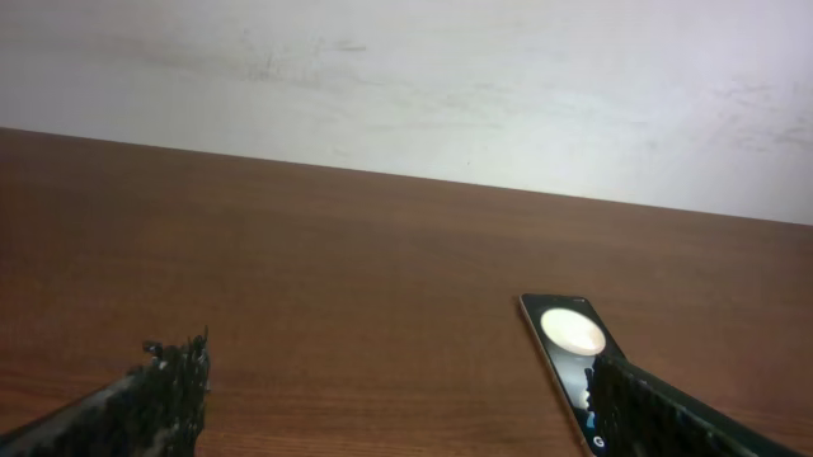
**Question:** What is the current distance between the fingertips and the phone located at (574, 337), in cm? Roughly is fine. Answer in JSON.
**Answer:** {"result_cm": 31}

